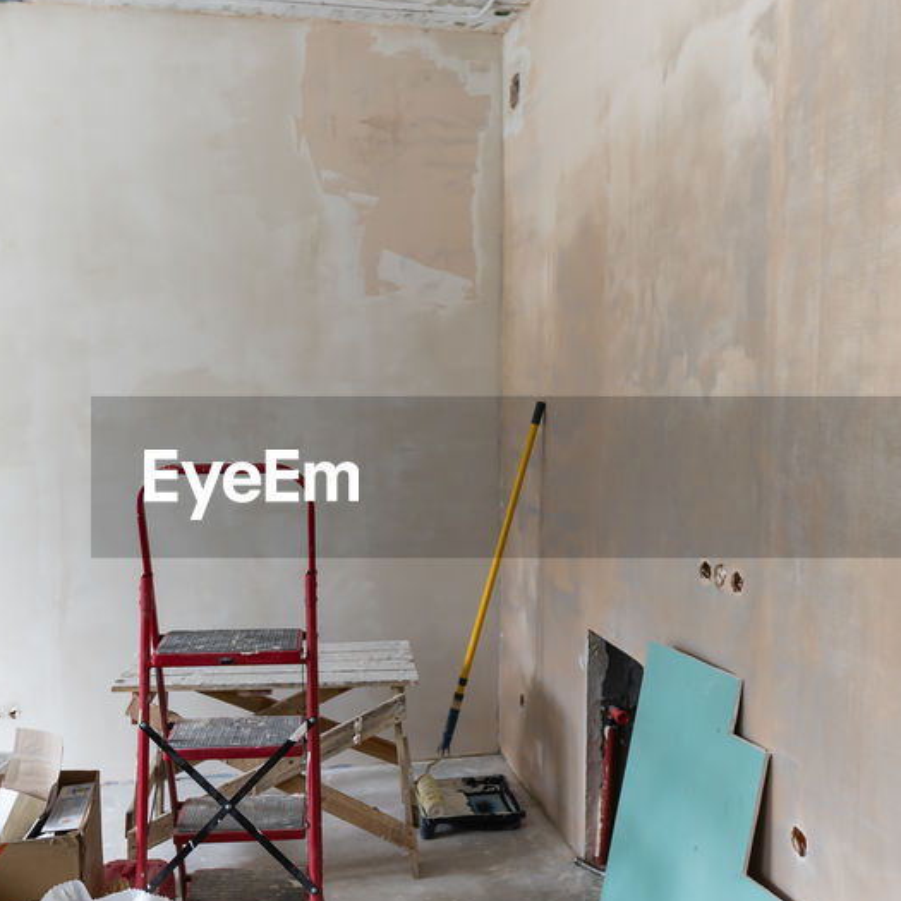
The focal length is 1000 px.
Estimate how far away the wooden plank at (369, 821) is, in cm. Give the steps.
Edges: (322, 795), (417, 841)
True size ~ 34.5 cm
Size in the image = sqrt((417 - 322)**2 + (841 - 795)**2) = 106 px
Depth = focal length * true size / size in the image = 1000 * 34.5 / 106 = 325.5 cm
